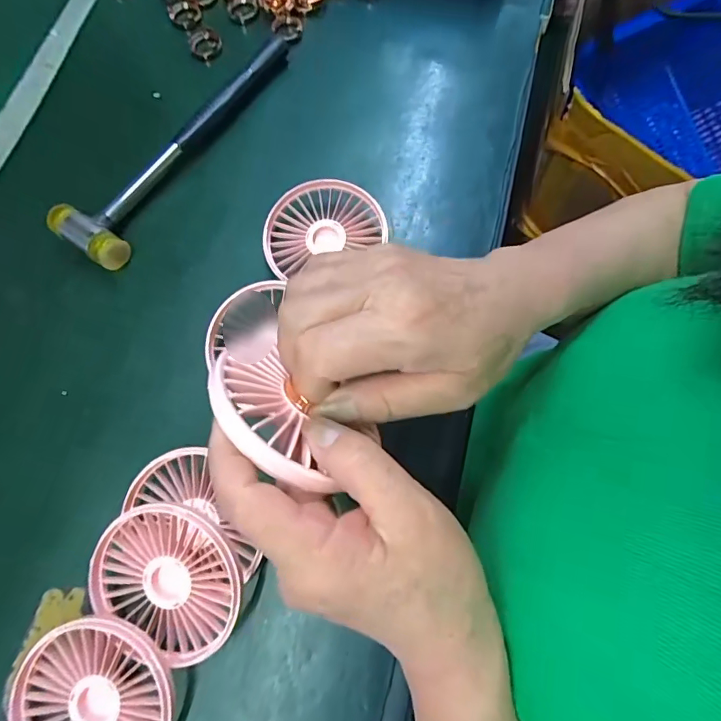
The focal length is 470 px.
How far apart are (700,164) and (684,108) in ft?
0.313

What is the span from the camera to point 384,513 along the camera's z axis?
0.174 metres

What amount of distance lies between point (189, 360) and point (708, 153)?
0.905 meters

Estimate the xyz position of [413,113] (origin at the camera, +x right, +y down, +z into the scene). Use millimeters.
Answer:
(43, -203, 386)

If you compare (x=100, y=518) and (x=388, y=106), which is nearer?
(x=100, y=518)

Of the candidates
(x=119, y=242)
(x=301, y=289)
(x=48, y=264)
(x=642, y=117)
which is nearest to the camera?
(x=301, y=289)

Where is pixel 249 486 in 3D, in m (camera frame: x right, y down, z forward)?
(-0.041, 0.047, 0.175)

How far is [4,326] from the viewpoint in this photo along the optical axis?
0.367 meters

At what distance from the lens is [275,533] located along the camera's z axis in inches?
6.56

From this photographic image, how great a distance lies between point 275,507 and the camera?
0.561ft

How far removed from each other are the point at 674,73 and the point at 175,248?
2.699ft

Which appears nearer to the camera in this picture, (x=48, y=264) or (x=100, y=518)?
(x=100, y=518)

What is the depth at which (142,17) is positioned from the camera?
429 millimetres

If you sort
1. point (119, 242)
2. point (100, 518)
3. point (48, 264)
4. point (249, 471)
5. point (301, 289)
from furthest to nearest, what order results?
point (48, 264)
point (119, 242)
point (100, 518)
point (301, 289)
point (249, 471)

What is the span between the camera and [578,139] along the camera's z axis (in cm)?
48.3

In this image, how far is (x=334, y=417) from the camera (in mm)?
203

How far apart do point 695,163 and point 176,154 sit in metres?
0.843

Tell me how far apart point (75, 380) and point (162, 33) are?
0.323m

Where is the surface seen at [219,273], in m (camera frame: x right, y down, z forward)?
(-0.104, -0.064, 0.344)

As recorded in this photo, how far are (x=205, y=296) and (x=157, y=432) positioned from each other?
0.333ft

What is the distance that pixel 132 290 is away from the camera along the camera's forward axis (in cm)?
34.6

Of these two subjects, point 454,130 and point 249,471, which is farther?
point 454,130

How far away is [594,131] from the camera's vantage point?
18.18 inches
